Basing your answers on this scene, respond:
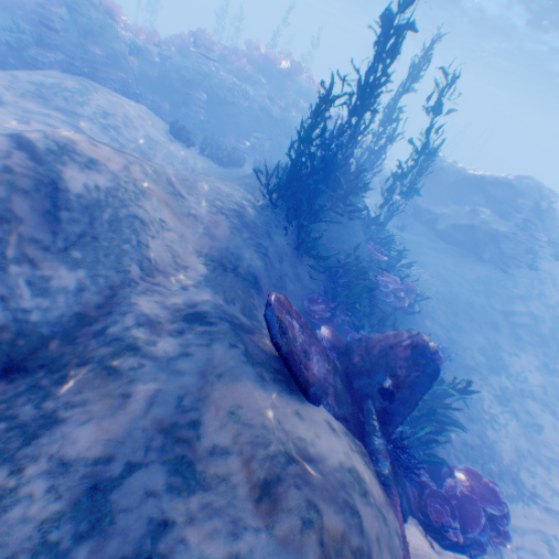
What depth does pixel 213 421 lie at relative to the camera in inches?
123

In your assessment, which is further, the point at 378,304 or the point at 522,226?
the point at 522,226

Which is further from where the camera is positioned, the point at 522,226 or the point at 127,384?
the point at 522,226

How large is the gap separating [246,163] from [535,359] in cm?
1385

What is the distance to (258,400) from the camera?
345 cm

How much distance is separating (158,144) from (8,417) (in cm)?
982

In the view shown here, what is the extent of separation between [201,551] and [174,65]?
729 inches

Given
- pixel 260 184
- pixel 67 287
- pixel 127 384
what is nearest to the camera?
pixel 127 384

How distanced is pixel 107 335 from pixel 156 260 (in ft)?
4.51

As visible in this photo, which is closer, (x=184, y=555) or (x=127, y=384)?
(x=184, y=555)

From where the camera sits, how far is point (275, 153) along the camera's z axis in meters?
18.3

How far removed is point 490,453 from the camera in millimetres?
9831

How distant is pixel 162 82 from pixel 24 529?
58.4 feet

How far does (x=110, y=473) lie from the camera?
8.67 feet

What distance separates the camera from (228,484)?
2.74 m

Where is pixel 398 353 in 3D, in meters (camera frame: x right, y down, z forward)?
(1.98, 1.21, 5.96)

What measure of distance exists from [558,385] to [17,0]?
24752 millimetres

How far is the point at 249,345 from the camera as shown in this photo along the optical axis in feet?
13.8

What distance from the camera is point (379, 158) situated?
544 inches

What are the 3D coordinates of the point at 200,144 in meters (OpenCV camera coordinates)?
(-3.57, -6.09, 15.56)

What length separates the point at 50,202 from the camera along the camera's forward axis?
4.09 meters

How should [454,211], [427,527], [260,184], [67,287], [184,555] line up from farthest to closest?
1. [454,211]
2. [260,184]
3. [427,527]
4. [67,287]
5. [184,555]

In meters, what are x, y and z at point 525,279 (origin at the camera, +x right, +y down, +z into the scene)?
(10.22, -0.04, 14.73)
